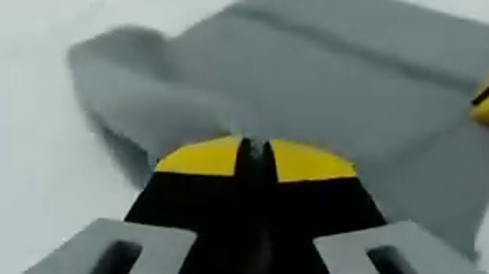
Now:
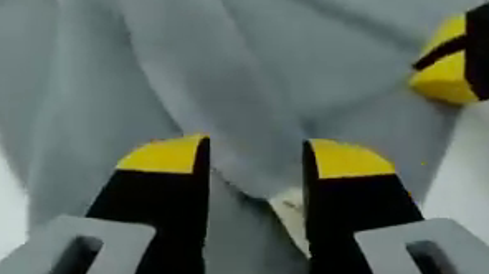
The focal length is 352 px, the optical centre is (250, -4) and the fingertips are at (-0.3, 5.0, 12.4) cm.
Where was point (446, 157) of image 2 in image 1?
out of view
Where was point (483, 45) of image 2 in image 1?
out of view
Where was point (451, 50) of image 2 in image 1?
out of view
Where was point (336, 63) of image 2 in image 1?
[413, 109]
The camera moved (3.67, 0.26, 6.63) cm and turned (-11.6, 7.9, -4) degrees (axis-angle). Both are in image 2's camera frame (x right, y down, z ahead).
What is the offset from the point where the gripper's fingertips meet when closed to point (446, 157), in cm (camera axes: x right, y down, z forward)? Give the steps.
Same point in image 1: out of view, so can't triangulate
Estimated depth ≈ 16.2 cm
Right of the camera ≈ 11.2 cm
Down from the camera ≈ 9.2 cm
From the fingertips = (right, down, depth) - fingertips = (11.2, 9.2, 16.2) - (-0.3, 5.0, 12.4) = (11.5, 4.2, 3.8) cm
Between the fingers? no
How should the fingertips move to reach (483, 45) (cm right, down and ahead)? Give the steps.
Same point in image 1: out of view, so can't triangulate
Estimated depth ≈ 15.7 cm
Right of the camera ≈ 12.5 cm
Down from the camera ≈ 2.6 cm
From the fingertips = (right, down, depth) - fingertips = (12.5, 2.6, 15.7) - (-0.3, 5.0, 12.4) = (12.8, -2.4, 3.3) cm
Between the fingers? no
